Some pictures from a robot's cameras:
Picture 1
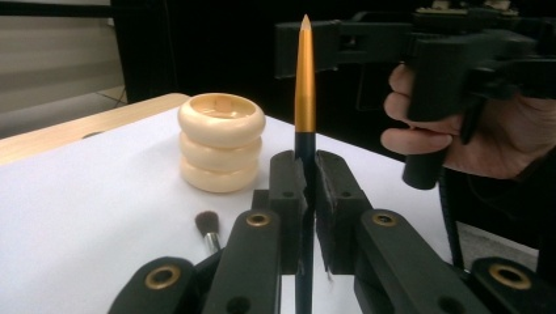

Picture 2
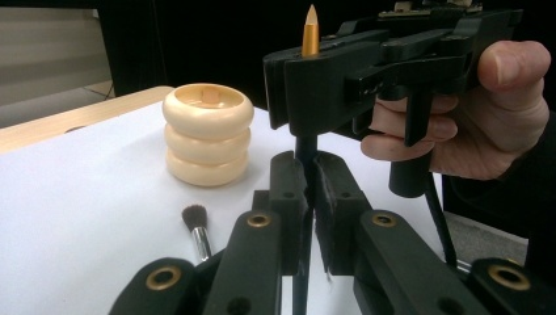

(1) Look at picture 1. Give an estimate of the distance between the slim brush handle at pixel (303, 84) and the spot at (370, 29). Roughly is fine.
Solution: about 9 cm
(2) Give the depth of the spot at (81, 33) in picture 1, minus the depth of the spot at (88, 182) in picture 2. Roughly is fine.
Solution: 106 cm
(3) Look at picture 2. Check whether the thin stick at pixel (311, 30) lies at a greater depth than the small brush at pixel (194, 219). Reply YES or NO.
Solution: NO
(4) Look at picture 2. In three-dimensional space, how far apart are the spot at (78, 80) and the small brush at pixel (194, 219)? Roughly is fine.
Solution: about 158 cm
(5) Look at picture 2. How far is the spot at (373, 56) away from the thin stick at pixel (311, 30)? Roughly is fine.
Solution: about 3 cm
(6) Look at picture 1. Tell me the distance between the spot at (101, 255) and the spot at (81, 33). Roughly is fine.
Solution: about 154 cm
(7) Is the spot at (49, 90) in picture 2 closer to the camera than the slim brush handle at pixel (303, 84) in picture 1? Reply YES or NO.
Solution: NO
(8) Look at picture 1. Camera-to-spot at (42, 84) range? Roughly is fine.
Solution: about 129 cm
